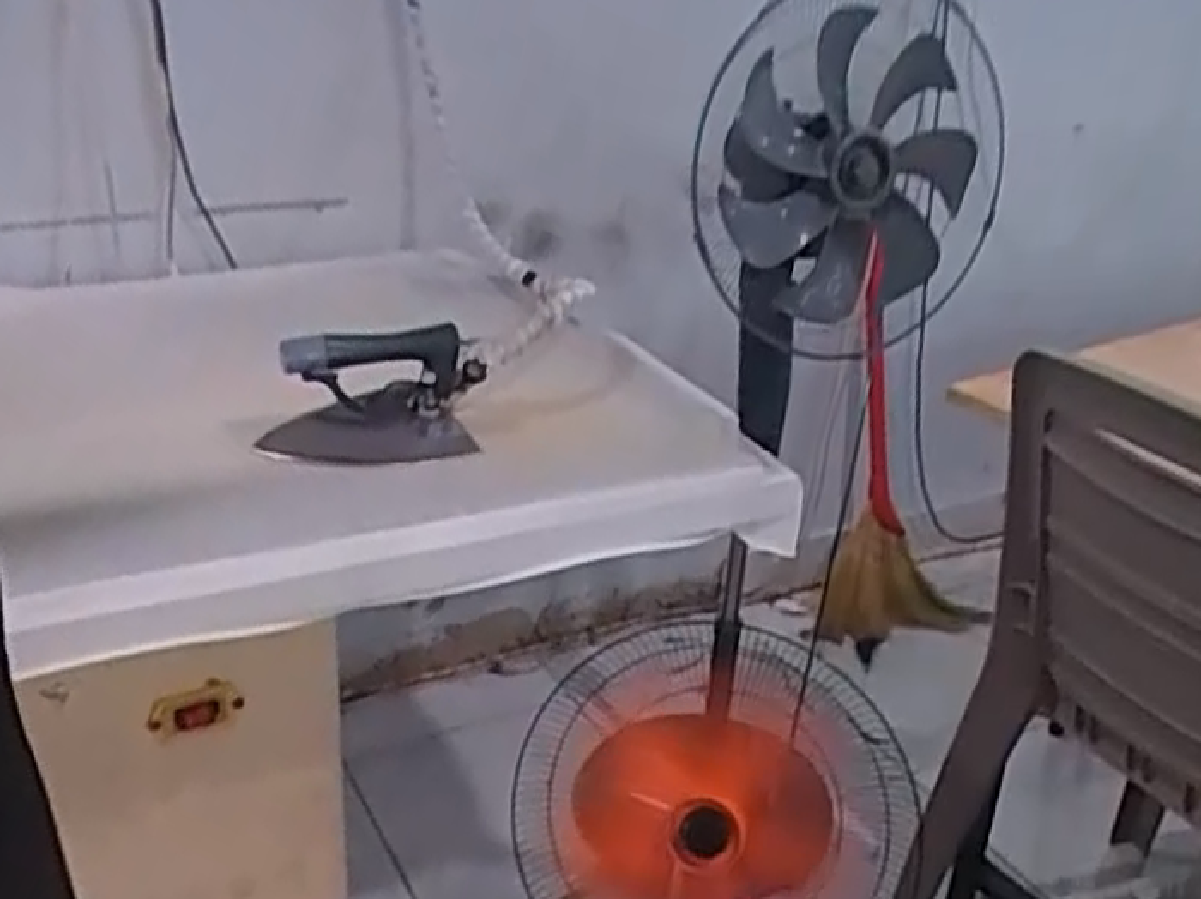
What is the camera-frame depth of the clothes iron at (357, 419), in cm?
117.6
